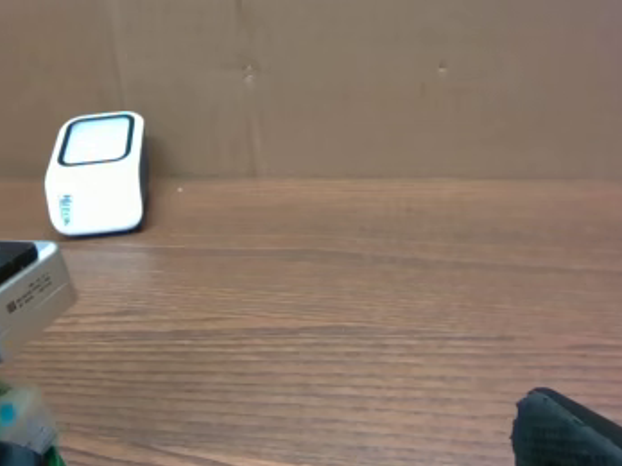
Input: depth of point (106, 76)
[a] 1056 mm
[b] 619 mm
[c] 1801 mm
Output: [b]
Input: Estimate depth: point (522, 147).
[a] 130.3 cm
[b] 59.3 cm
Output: [b]
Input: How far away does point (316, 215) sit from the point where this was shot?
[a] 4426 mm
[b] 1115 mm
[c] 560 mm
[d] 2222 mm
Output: [c]
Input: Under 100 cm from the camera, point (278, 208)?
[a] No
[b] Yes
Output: [b]
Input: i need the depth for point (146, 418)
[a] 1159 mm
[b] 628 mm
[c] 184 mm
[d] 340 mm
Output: [d]
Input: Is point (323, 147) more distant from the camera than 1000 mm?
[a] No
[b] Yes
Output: [a]
